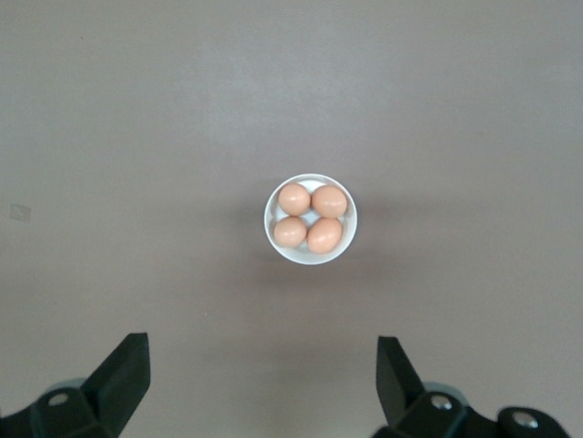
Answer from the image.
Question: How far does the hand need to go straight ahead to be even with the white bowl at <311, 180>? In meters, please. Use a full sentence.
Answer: To be level with the white bowl at <311, 180>, the gripper must still advance 0.365 meters.

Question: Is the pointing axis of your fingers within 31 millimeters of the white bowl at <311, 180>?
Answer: No

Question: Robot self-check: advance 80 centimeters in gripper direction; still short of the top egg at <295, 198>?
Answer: No

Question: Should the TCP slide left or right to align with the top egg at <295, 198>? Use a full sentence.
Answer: The top egg at <295, 198> is positioned to the gripper's right.

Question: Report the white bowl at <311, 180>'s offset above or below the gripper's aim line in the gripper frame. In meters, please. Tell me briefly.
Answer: Shift 0.047 meters up.

